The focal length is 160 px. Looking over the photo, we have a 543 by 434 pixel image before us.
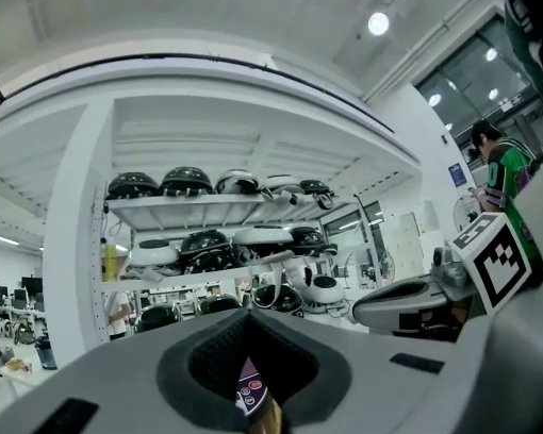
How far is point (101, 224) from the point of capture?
1.749 ft

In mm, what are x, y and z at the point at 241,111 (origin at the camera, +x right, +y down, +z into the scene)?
(-220, -864, 1175)

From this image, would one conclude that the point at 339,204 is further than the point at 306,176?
No

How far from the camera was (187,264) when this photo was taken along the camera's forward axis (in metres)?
0.737

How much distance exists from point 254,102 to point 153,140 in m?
1.142

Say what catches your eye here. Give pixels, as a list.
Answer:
- panel (251,391)

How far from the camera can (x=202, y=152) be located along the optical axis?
1795 millimetres

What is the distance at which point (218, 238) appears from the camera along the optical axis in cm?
82.6

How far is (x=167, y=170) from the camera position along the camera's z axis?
1.858m

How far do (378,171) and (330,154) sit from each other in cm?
166.8

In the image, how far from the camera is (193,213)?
0.998 metres

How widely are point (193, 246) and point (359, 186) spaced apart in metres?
4.278

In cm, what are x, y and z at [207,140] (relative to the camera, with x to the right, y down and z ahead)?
(-70.4, -88.1, 165.4)

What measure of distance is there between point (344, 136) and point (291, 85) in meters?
0.812

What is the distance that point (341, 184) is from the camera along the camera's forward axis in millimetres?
3452

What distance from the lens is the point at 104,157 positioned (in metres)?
0.637

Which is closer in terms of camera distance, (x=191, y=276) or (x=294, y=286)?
(x=191, y=276)

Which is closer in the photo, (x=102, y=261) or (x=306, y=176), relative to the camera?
(x=102, y=261)
